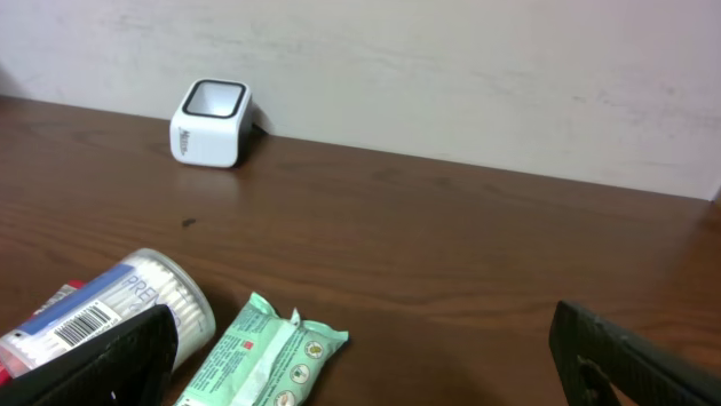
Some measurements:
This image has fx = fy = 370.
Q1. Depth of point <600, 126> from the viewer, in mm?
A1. Its depth is about 562 millimetres.

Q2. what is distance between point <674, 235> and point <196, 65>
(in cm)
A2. My estimate is 72.8 centimetres.

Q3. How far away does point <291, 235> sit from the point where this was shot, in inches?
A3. Its depth is about 15.5 inches.

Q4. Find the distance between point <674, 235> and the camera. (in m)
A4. Close to 0.499 metres.

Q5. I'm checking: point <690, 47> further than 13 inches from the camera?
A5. yep

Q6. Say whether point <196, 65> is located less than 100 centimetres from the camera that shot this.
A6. yep

